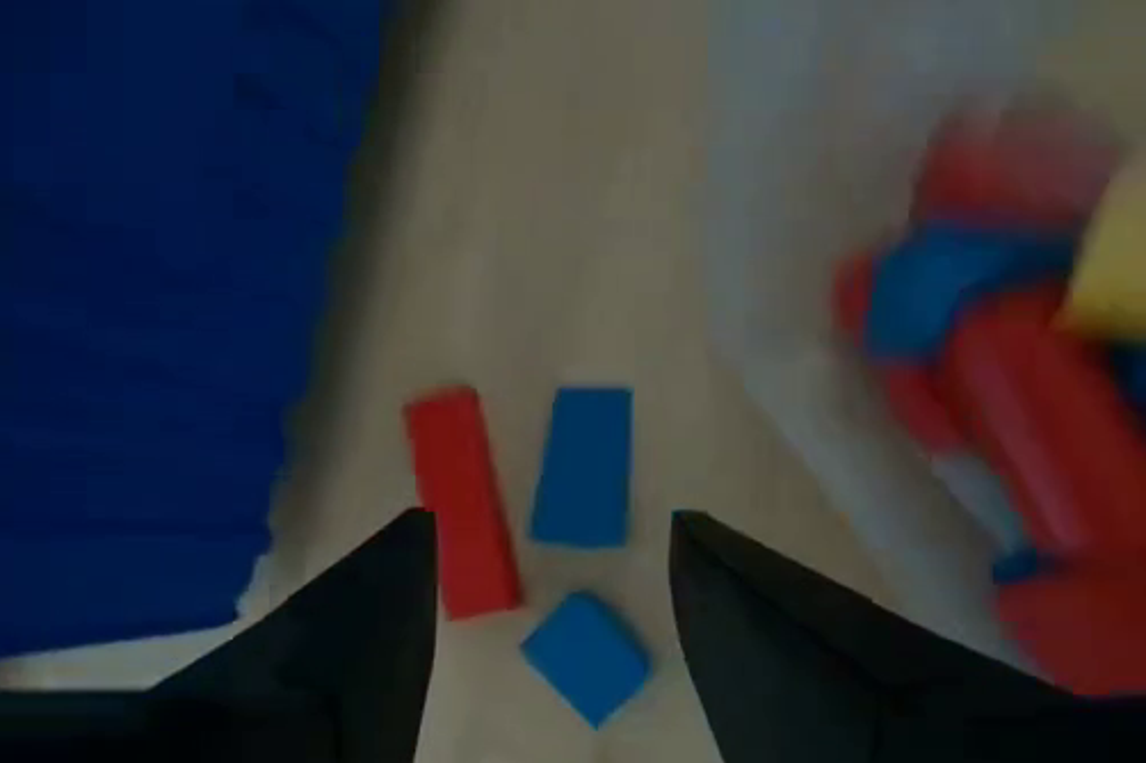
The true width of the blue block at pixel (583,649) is 1.5 inches.
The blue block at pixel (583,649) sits 10.1 inches from the camera.
